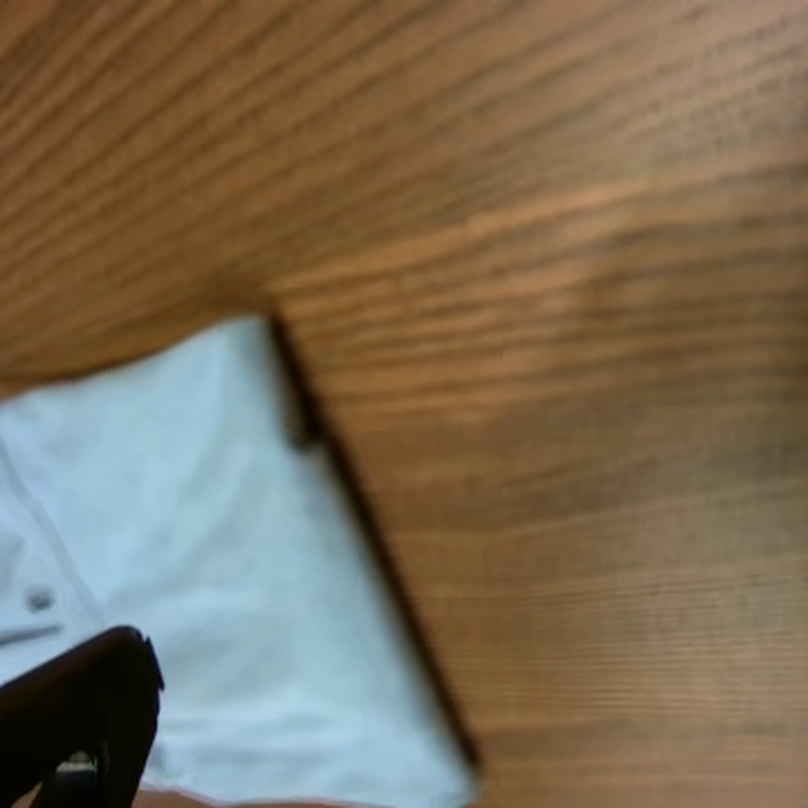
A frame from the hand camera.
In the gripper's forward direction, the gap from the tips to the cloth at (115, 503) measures 6.5 in.
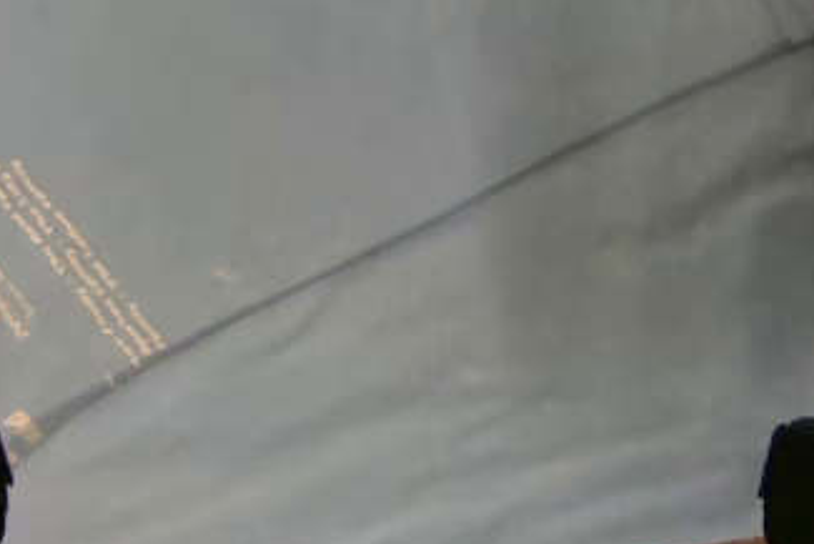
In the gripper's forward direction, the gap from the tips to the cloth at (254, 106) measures 6.6 in.
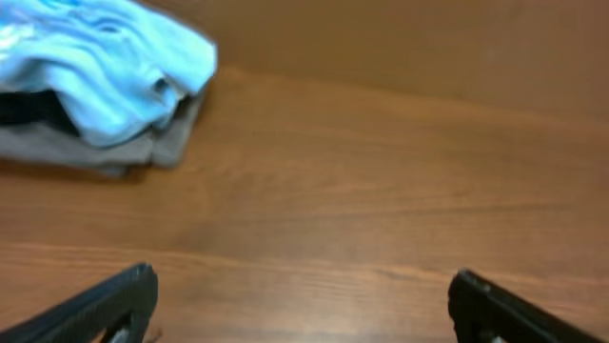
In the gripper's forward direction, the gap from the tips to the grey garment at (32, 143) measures 9.1 in.
